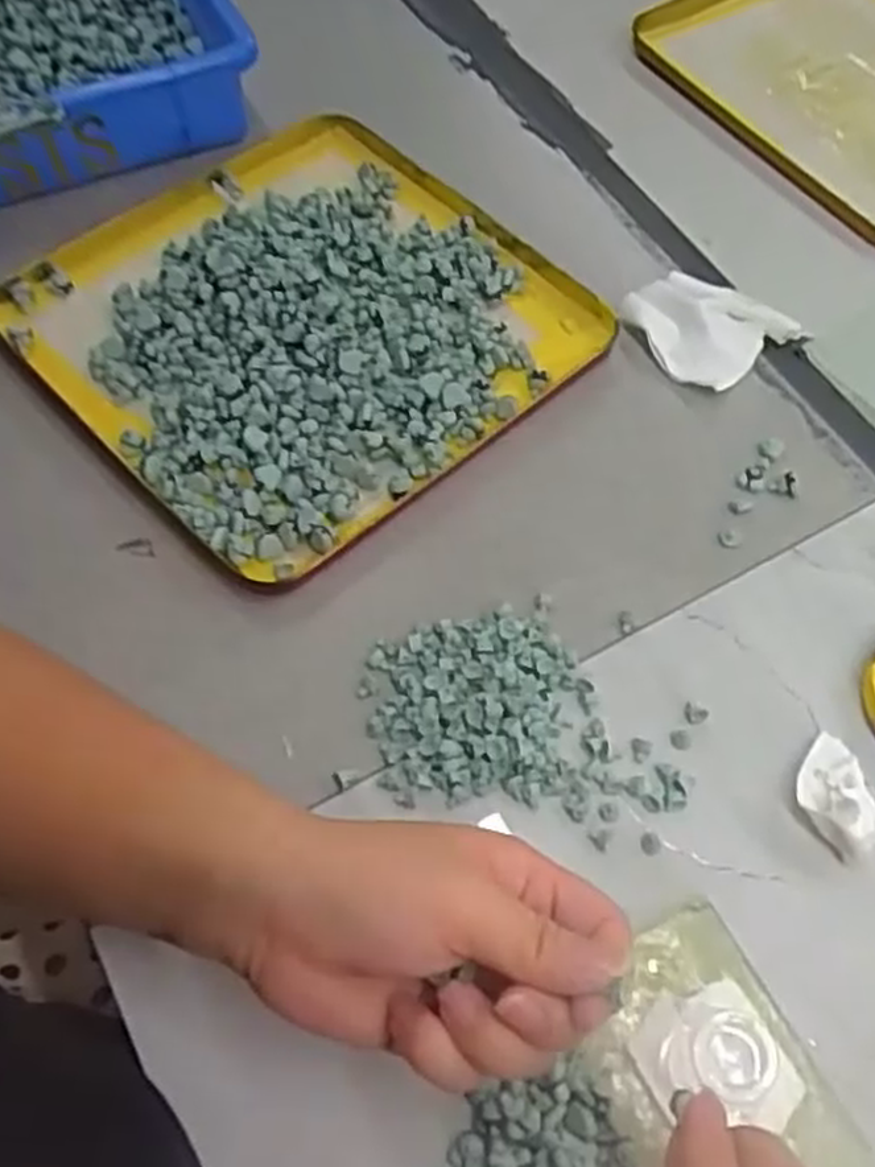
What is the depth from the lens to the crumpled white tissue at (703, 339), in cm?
55.5
